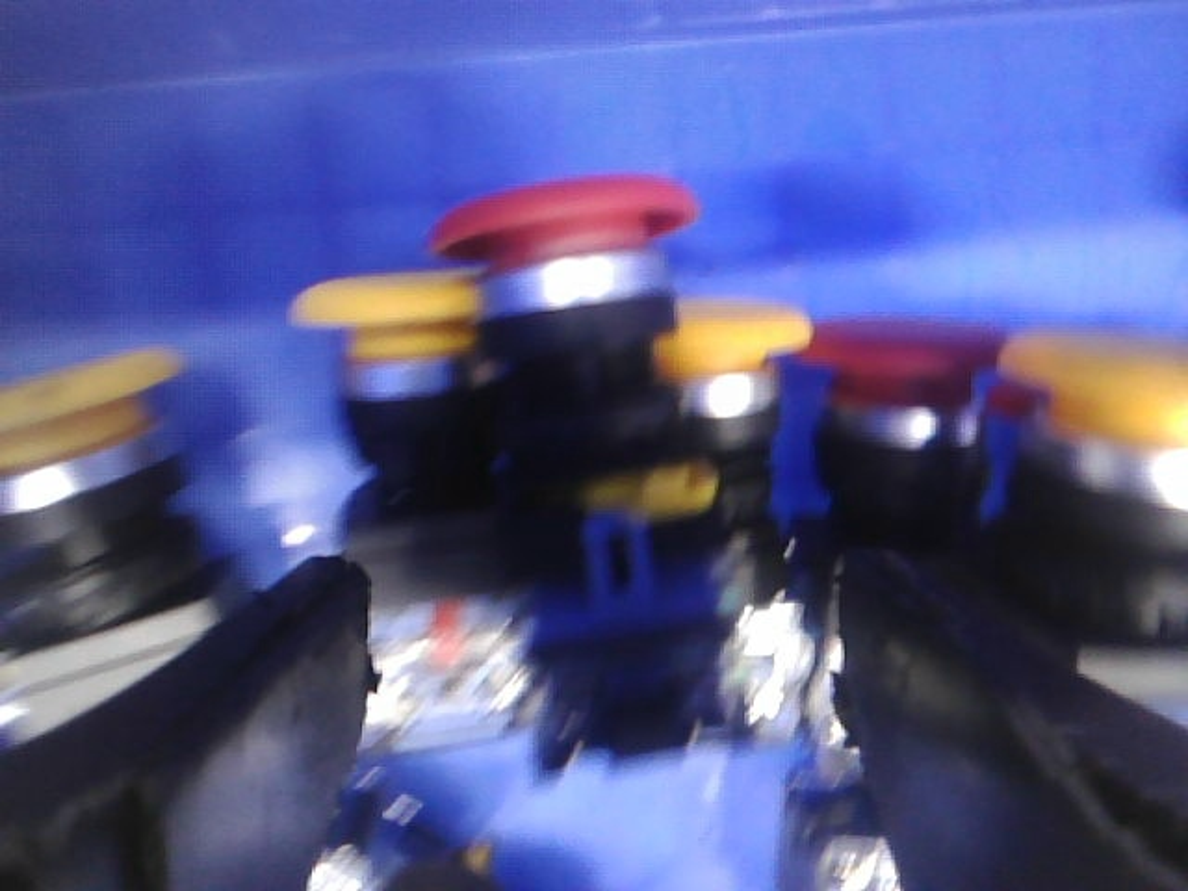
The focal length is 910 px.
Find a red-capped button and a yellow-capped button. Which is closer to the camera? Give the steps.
Red-capped button: at (587, 214), depth ≈ 11.6 cm
Yellow-capped button: at (724, 335), depth ≈ 14.6 cm
Comparison: 11.6 < 14.6
Closer: red-capped button
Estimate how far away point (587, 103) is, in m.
0.169
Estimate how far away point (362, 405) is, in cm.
14.5
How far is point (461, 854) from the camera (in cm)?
17.6
